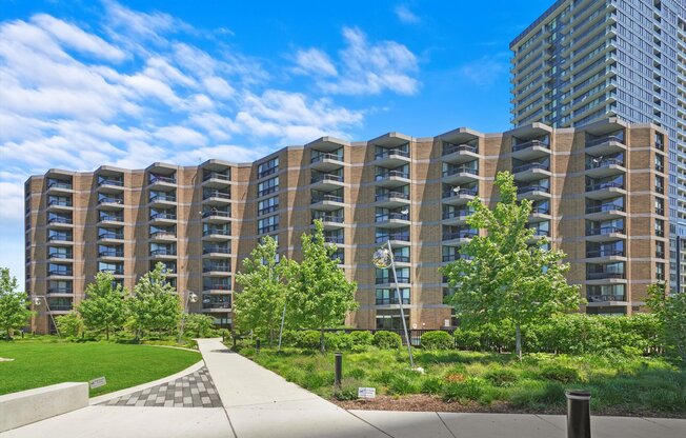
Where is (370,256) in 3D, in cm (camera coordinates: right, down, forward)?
(308, 413, 5359)

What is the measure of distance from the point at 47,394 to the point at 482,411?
9.98m

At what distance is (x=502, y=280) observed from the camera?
21.3m

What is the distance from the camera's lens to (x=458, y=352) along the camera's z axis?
25.4 m

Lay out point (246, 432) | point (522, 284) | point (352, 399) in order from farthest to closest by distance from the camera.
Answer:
point (522, 284)
point (352, 399)
point (246, 432)

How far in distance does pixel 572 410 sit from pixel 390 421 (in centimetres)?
404

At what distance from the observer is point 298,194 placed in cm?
5675

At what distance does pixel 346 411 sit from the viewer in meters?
11.6

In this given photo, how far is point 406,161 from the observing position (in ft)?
174

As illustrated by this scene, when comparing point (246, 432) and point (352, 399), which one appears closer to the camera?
point (246, 432)

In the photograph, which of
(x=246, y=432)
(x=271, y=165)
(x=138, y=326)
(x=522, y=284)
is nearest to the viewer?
(x=246, y=432)

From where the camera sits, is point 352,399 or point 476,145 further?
point 476,145

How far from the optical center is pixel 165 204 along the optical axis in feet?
217

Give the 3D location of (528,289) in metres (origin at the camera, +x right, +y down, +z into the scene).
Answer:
(7.93, 2.99, 20.72)

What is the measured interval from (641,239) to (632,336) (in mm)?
28105

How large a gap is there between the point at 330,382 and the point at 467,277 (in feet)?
31.6

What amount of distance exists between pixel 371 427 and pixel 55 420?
7.06m

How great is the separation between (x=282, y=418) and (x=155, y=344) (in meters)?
35.4

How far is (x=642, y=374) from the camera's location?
628 inches

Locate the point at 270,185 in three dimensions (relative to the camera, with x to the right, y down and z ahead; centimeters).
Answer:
(-909, -418, 6119)

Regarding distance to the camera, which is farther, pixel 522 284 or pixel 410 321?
pixel 410 321

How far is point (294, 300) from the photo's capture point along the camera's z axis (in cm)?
2795

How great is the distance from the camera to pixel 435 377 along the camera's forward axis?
14.5 m
